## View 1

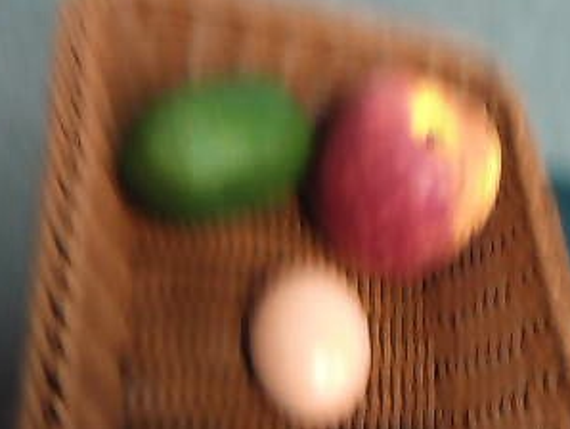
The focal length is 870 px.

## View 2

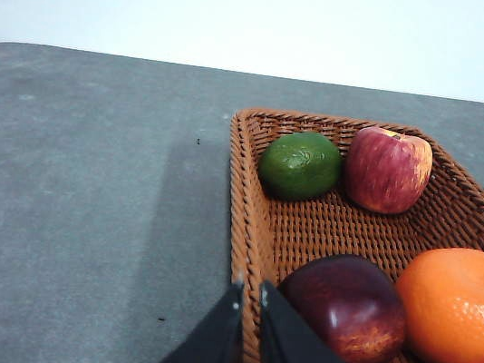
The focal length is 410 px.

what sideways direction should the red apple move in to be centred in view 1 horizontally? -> Left.
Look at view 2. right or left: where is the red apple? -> Right.
